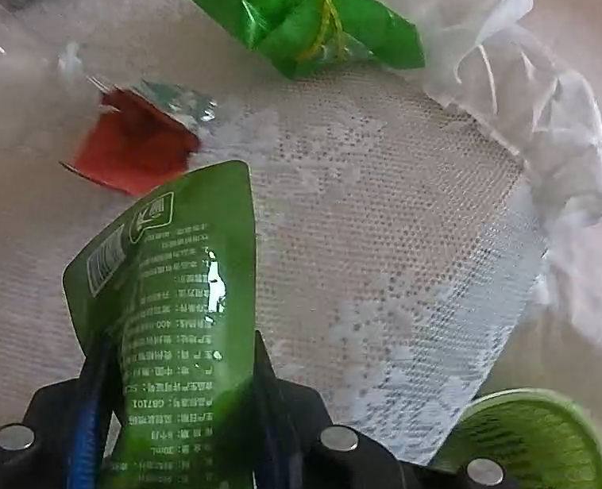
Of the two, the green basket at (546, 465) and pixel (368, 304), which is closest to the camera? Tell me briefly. Between the green basket at (546, 465) and pixel (368, 304), the lens is nearest to pixel (368, 304).
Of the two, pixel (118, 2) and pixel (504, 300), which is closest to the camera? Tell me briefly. Between pixel (118, 2) and pixel (504, 300), the lens is nearest to pixel (504, 300).
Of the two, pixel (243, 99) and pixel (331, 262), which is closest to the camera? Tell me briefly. Between pixel (243, 99) and pixel (331, 262), the lens is nearest to pixel (331, 262).
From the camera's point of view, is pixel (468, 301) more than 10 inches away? no
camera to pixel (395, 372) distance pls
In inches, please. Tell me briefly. Seen from the camera, pixel (395, 372) lies at a depth of 6.1 inches.
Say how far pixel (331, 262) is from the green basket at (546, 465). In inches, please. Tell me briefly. The straight-line distance between pixel (331, 262) and the green basket at (546, 465) is 20.0 inches.
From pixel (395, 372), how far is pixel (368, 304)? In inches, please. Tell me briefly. Straight-line distance, pixel (395, 372) to pixel (368, 304): 1.0 inches.
